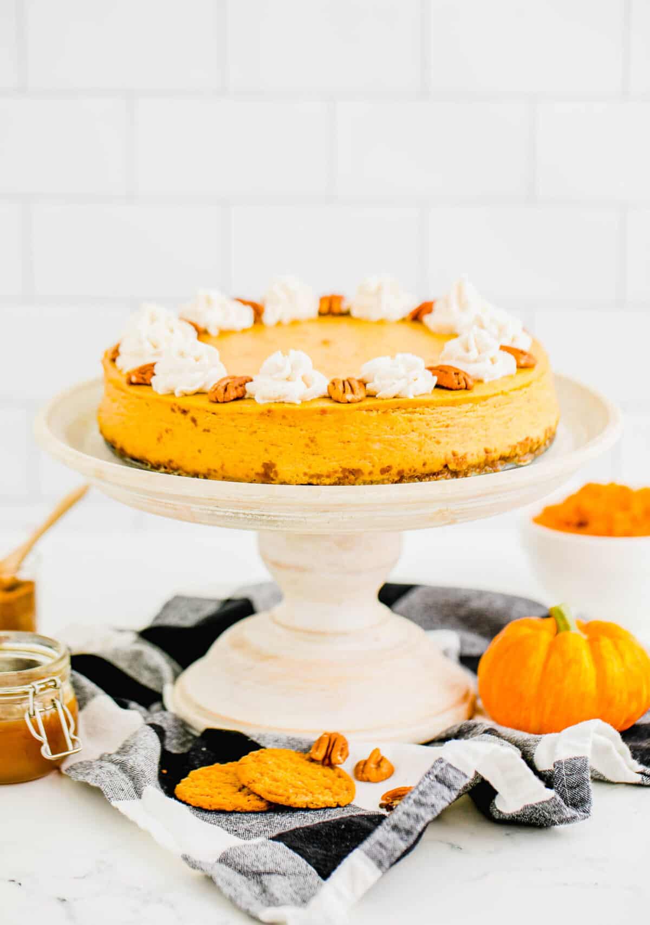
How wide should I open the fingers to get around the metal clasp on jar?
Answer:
22 mm
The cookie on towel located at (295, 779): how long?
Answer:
57 mm
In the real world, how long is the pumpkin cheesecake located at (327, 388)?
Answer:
222 mm
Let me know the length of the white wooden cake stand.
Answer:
289 mm
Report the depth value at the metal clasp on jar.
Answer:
859 mm
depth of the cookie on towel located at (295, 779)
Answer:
848 mm
